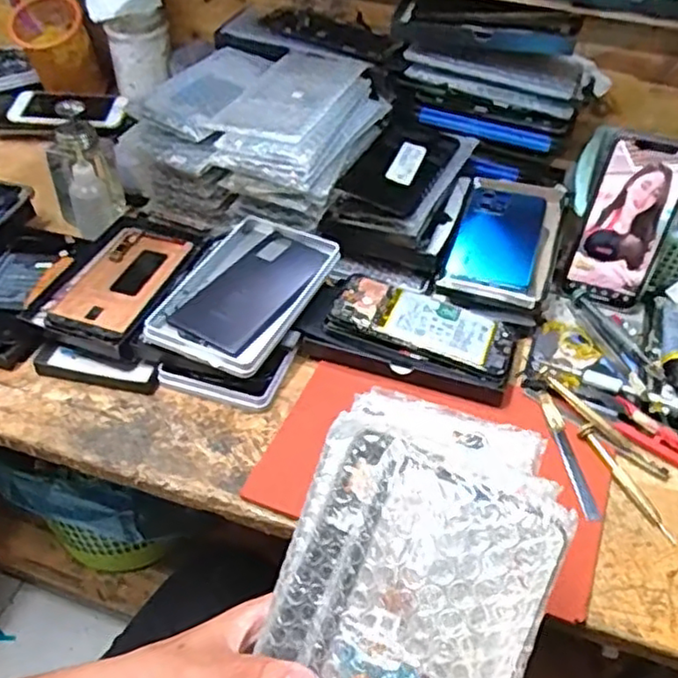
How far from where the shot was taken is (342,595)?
0.891ft

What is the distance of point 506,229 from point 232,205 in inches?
10.57

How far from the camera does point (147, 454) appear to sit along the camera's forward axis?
506mm

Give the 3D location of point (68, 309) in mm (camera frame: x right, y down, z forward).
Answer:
(-231, -22, 571)

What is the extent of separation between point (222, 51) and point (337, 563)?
0.62 m

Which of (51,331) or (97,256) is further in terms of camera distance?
(97,256)

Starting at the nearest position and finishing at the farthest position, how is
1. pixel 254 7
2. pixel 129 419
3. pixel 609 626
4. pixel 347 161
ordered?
pixel 609 626 → pixel 129 419 → pixel 347 161 → pixel 254 7

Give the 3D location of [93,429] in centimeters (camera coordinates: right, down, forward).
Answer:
(-19.7, 7.4, 52.1)

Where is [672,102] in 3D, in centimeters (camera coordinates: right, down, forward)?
(34.5, -23.8, 76.0)

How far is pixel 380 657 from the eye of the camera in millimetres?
258

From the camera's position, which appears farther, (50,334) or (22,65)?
(22,65)

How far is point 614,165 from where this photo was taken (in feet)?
2.06

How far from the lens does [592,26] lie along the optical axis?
2.338ft

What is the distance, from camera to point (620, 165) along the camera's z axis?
0.63 metres

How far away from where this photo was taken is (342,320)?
599 millimetres

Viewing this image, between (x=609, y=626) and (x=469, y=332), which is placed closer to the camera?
(x=609, y=626)

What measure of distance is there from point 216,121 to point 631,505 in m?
0.48

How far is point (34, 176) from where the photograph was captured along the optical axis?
2.533 feet

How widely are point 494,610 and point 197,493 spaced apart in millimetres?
294

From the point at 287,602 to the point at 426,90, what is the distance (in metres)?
0.60

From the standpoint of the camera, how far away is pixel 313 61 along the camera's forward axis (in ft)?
2.39

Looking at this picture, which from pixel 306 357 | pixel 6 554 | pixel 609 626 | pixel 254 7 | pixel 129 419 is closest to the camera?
pixel 609 626

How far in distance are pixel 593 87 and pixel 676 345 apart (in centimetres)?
30.2
